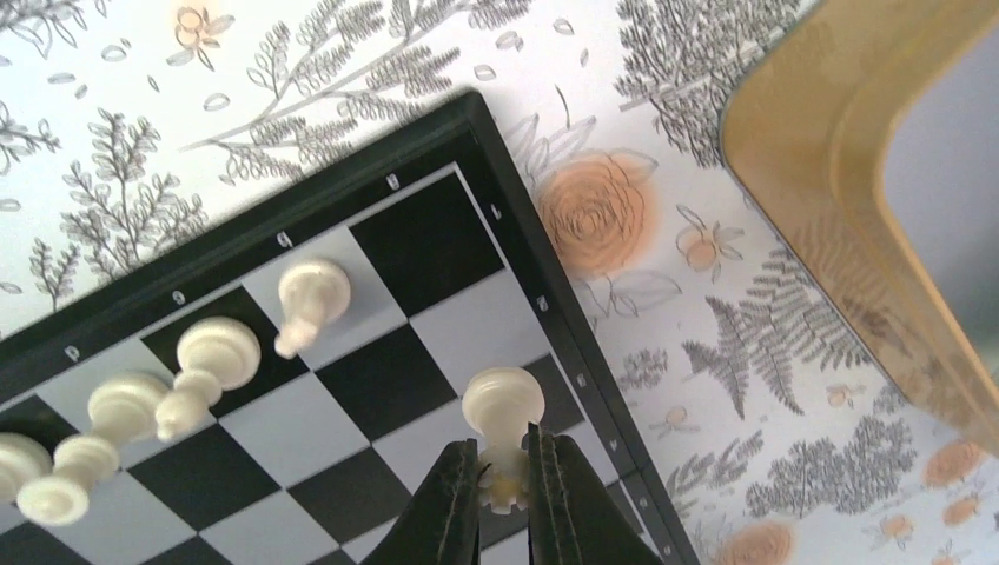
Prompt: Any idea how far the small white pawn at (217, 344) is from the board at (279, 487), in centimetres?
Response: 5.8 centimetres

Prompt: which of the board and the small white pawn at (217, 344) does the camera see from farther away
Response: the board

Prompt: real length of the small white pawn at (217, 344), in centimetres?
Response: 3.0 centimetres

